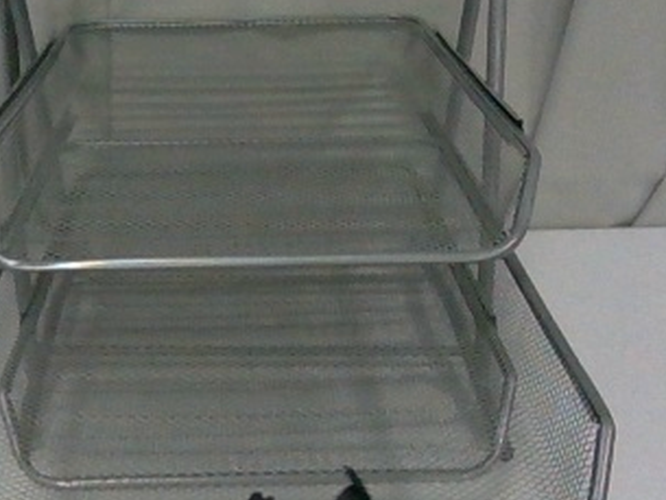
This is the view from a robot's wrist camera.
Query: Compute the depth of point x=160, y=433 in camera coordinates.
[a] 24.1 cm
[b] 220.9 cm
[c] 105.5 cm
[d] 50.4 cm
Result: d
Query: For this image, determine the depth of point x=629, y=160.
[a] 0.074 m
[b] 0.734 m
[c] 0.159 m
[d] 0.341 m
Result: b
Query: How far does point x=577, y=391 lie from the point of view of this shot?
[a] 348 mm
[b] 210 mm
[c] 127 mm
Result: a
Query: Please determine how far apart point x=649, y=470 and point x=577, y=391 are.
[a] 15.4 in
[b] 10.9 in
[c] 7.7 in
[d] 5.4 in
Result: c
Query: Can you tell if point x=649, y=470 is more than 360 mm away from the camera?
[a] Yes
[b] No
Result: a
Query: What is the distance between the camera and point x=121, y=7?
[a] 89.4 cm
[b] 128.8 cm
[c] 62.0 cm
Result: c
